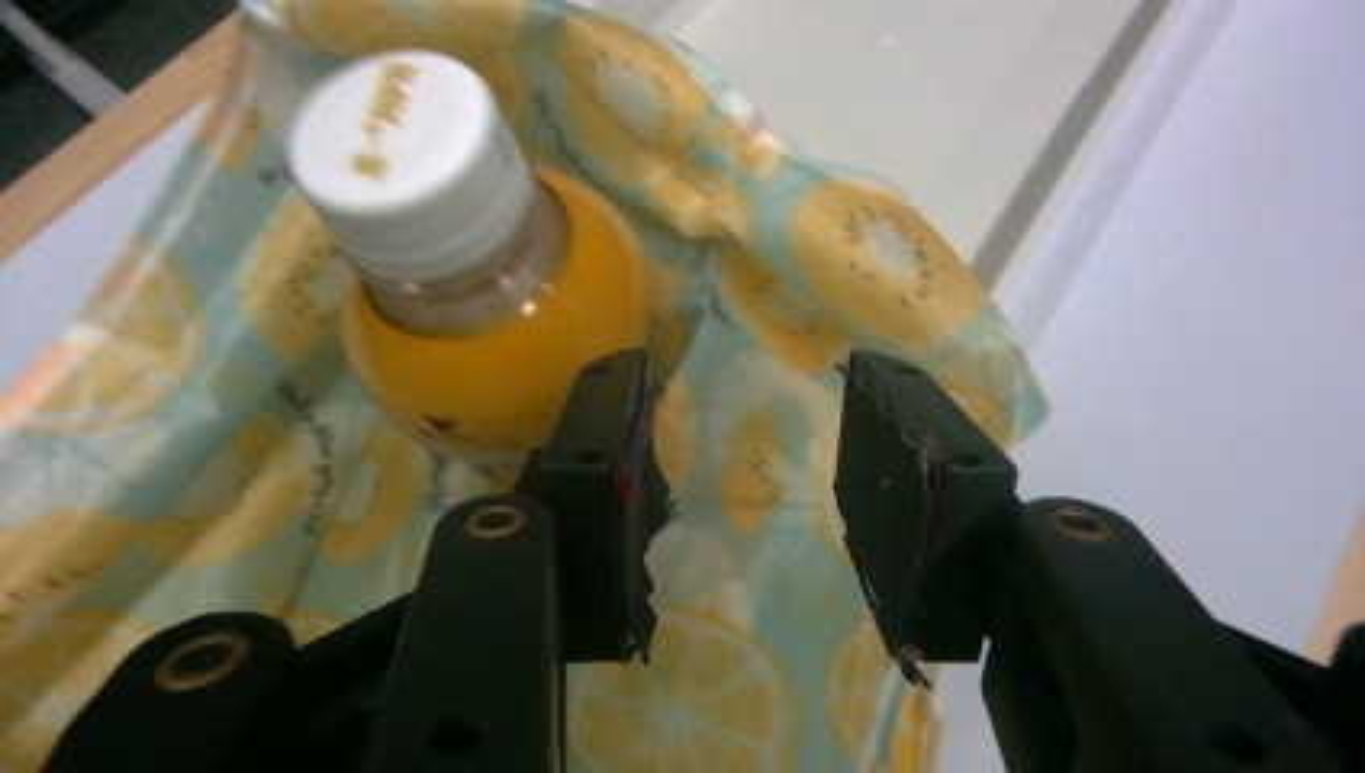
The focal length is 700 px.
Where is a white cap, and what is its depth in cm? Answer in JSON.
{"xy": [410, 169], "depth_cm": 9.2}
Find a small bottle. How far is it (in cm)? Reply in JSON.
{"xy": [494, 297], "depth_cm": 11.1}
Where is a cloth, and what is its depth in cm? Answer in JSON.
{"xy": [214, 487], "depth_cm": 17.0}
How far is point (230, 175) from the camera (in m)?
0.160
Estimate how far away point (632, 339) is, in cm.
12.1
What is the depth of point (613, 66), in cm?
16.4
